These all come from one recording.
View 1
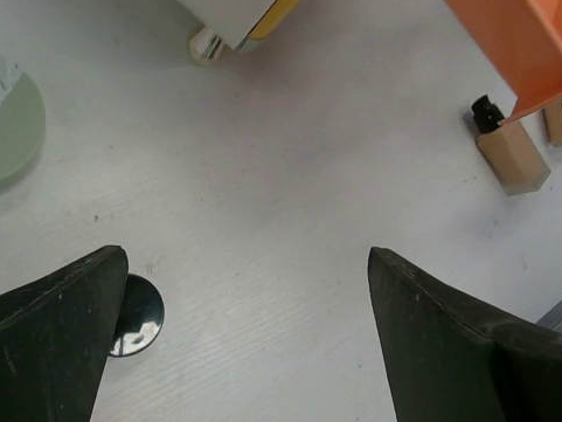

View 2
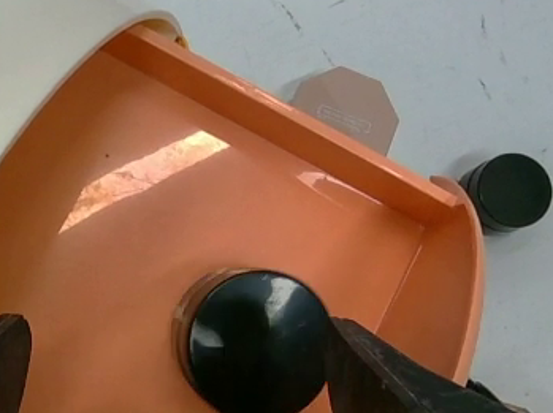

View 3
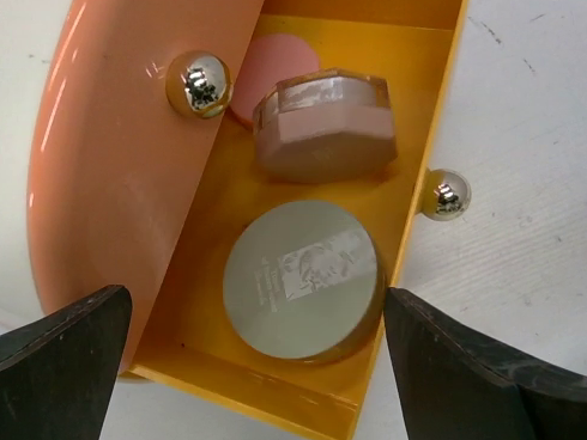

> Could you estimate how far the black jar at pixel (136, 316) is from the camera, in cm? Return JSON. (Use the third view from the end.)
{"estimate_cm": 24.9}
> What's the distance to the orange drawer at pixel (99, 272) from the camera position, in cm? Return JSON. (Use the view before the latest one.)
{"estimate_cm": 20.2}
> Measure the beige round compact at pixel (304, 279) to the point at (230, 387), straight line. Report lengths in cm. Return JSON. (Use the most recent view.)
{"estimate_cm": 5.6}
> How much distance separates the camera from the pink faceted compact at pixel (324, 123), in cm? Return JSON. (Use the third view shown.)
{"estimate_cm": 20.0}
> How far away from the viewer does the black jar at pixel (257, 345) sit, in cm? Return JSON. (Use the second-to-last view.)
{"estimate_cm": 18.0}
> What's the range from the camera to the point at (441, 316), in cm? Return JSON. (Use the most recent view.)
{"estimate_cm": 11.3}
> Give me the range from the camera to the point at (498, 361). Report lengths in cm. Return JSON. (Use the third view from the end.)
{"estimate_cm": 6.9}
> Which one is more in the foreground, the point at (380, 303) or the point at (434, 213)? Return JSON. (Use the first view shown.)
{"estimate": "point at (380, 303)"}
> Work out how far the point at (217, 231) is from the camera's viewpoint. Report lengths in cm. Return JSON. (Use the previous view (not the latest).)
{"estimate_cm": 21.2}
